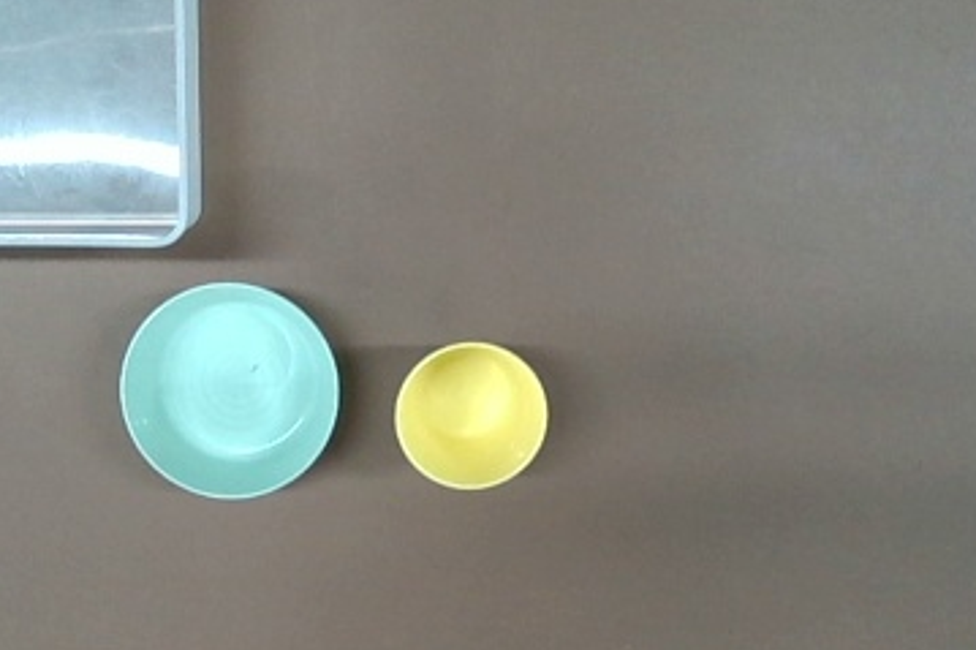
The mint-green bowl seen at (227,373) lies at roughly 0.617 m from the camera.
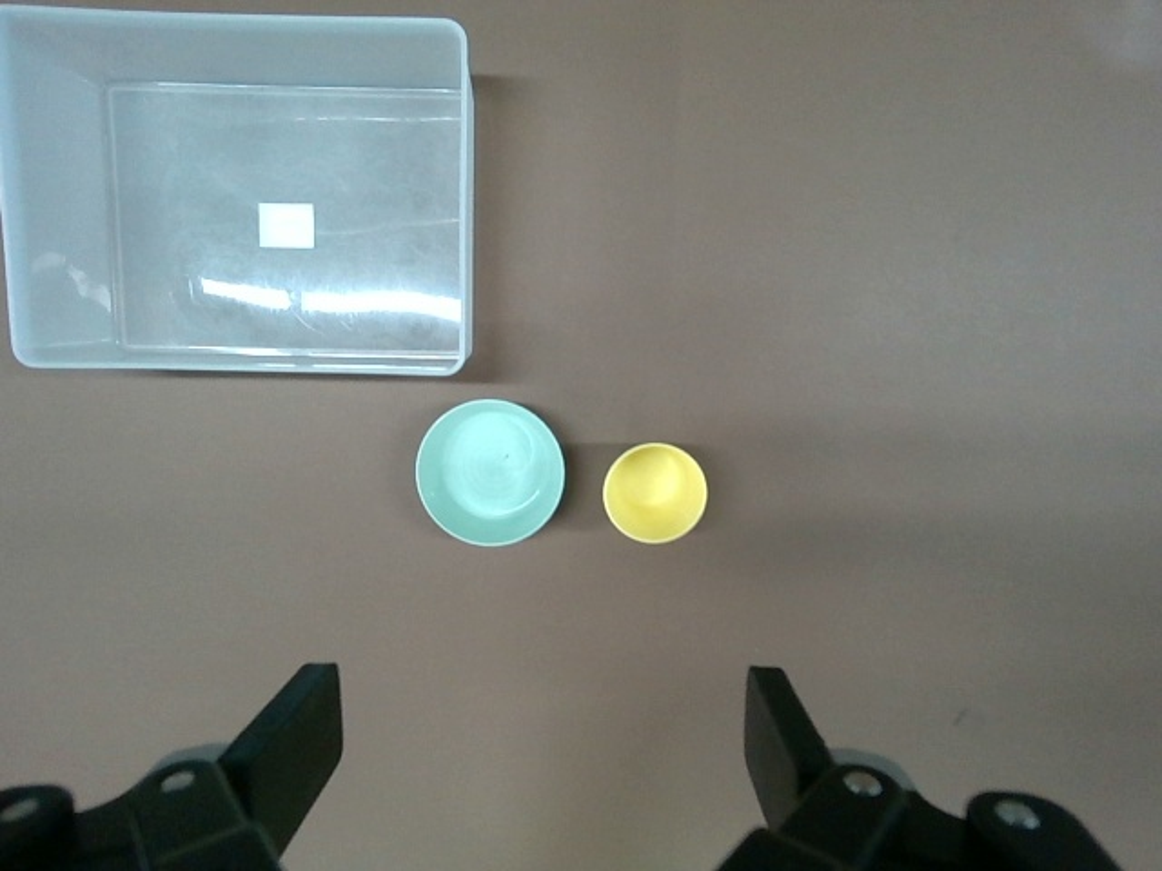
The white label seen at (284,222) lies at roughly 0.580 m from the camera.
